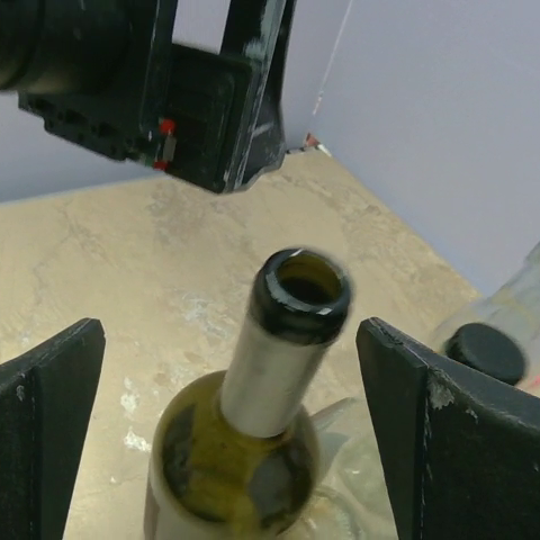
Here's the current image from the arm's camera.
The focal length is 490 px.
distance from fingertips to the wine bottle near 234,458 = 6.2 centimetres.
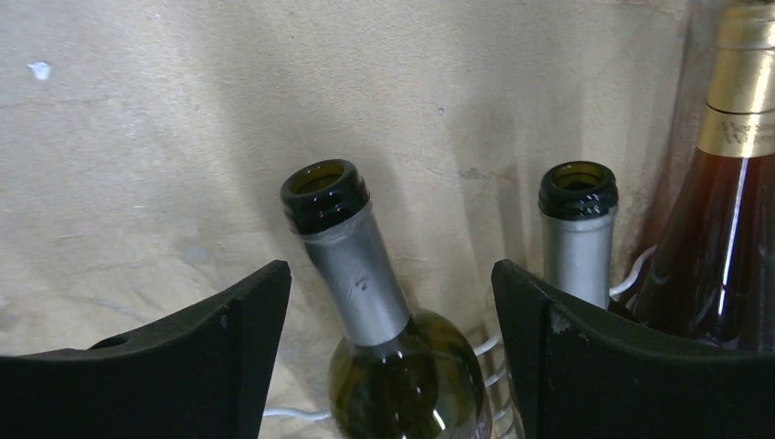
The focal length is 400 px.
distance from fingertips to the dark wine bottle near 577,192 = 7.4 centimetres.
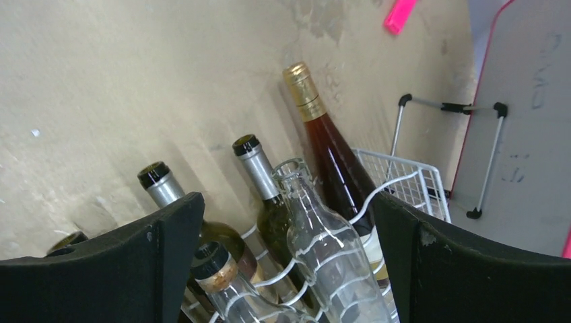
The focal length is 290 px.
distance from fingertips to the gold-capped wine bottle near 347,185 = 21.5 centimetres.
